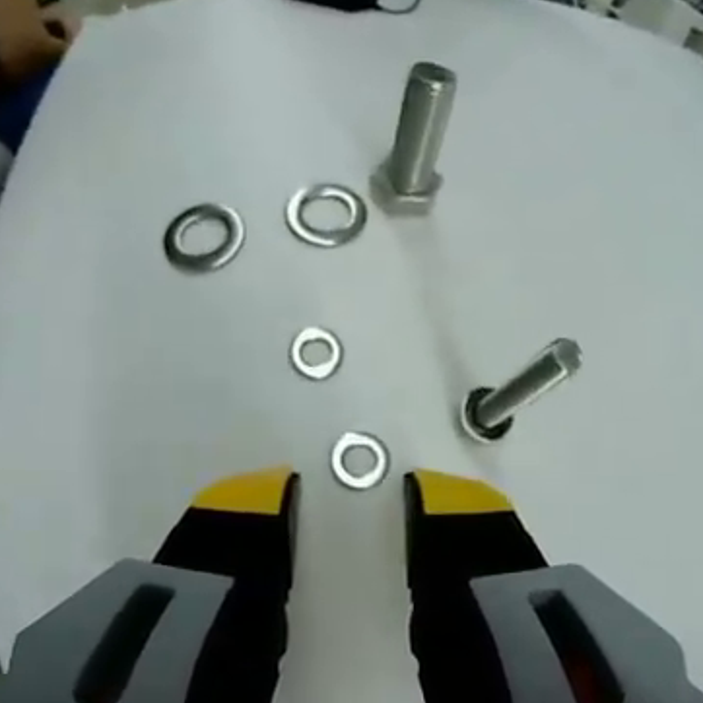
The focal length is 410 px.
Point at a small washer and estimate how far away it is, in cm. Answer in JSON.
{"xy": [317, 193], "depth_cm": 18.7}
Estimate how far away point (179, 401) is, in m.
0.14
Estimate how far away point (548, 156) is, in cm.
21.9
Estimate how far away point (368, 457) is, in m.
0.13
